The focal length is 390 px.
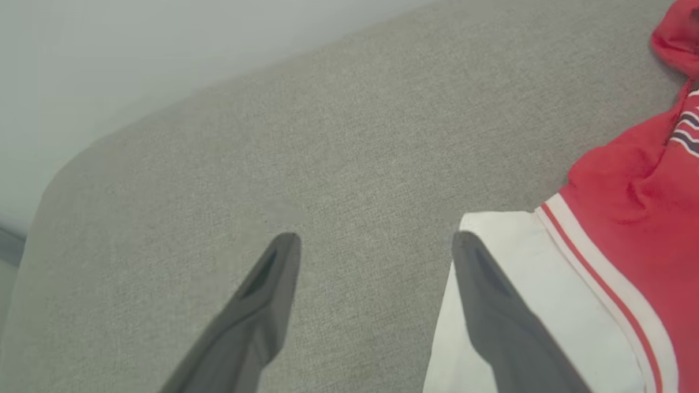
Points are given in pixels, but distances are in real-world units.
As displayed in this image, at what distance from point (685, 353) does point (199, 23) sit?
62.1 centimetres

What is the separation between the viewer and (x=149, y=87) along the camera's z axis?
2.003ft

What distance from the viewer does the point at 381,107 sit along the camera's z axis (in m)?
0.335

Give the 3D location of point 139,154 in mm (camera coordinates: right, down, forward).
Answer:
(-214, -43, 417)

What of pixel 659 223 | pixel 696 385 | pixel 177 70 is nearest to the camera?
pixel 696 385

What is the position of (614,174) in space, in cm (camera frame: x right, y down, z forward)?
(17.1, -1.5, 23.0)

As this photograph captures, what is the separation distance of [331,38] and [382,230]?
426mm

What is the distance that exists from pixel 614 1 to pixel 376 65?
22.3cm

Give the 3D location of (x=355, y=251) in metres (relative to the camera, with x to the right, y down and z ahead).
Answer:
(0.005, 0.038, 0.266)

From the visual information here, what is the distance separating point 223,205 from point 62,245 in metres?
0.178

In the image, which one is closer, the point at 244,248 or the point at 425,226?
the point at 425,226

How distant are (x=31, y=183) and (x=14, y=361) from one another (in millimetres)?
495

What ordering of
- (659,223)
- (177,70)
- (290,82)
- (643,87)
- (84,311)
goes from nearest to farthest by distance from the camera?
1. (659,223)
2. (643,87)
3. (84,311)
4. (290,82)
5. (177,70)

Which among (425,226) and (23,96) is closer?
(425,226)

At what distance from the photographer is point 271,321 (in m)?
0.083

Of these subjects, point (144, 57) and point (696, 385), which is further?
point (144, 57)

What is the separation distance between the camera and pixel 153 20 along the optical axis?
1.764 feet

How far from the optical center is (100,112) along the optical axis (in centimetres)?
62.8

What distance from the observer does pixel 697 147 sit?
0.663ft

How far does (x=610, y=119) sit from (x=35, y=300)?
50.0 cm

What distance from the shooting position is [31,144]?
2.130 ft

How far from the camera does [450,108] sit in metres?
0.309

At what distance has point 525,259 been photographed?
0.736 ft
